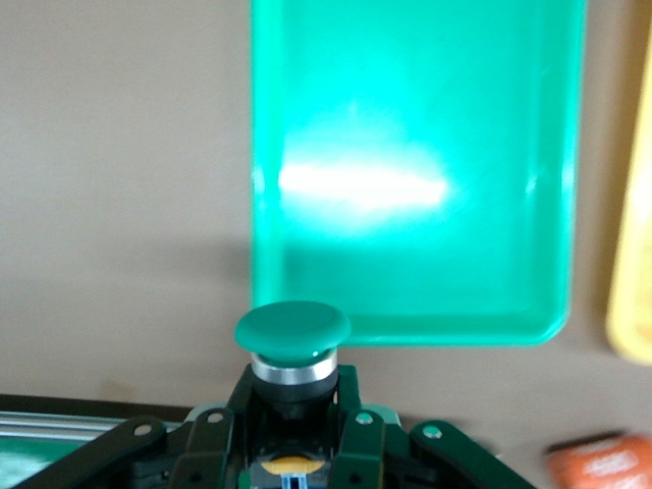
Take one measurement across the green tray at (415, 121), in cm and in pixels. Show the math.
Actual size ≈ 25.2 cm
Opposite edges: (253, 172), (575, 172)
Size in pixels = 575 - 253 = 322 px
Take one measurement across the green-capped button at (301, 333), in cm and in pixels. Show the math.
Actual size ≈ 4.0 cm
Opposite edges: (235, 333), (348, 333)
Size in pixels = 348 - 235 = 113 px
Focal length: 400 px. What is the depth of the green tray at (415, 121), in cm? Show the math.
Depth = focal length × actual size / size in pixels = 400 × 25.2 / 322 = 31.3 cm
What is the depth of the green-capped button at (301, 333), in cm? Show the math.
Depth = focal length × actual size / size in pixels = 400 × 4.0 / 113 = 14.2 cm
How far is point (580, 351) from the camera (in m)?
0.342
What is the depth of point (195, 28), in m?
0.316
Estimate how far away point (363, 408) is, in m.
0.126
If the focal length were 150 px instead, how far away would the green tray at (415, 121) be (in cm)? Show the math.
Depth = focal length × actual size / size in pixels = 150 × 25.2 / 322 = 11.7 cm
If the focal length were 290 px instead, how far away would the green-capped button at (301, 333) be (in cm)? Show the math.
Depth = focal length × actual size / size in pixels = 290 × 4.0 / 113 = 10.3 cm
